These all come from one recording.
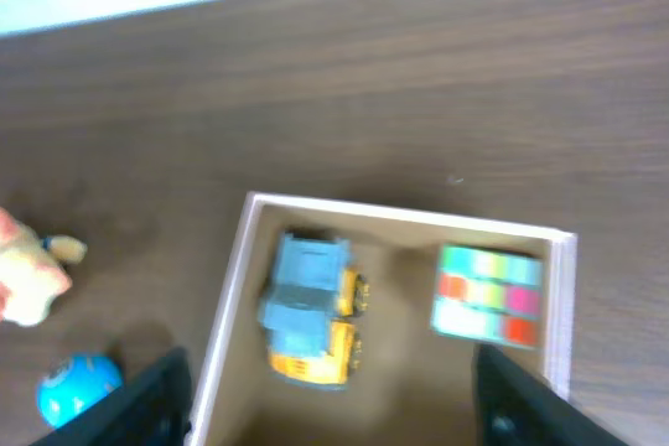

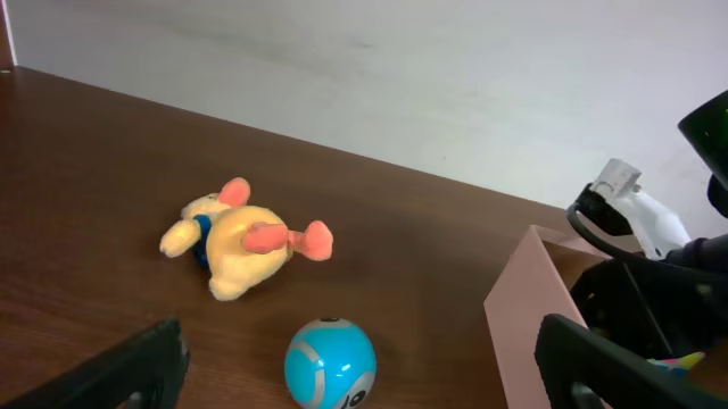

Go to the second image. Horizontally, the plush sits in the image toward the left.
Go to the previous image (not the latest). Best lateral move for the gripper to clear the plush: right.
